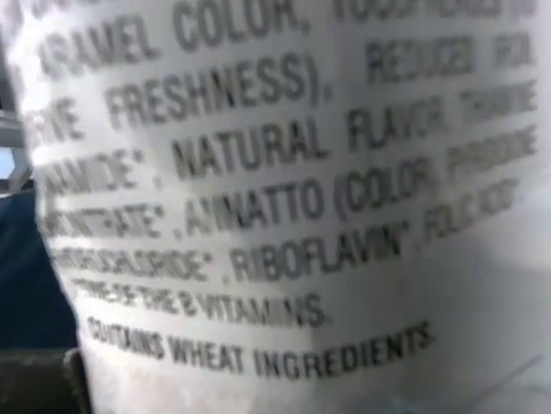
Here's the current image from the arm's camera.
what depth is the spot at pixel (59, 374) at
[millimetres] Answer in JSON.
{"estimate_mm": 36}
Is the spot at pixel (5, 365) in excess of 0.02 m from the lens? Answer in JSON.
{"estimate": true}
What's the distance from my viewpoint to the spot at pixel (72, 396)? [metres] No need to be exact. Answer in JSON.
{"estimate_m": 0.04}
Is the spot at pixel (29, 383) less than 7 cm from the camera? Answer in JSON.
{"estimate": true}
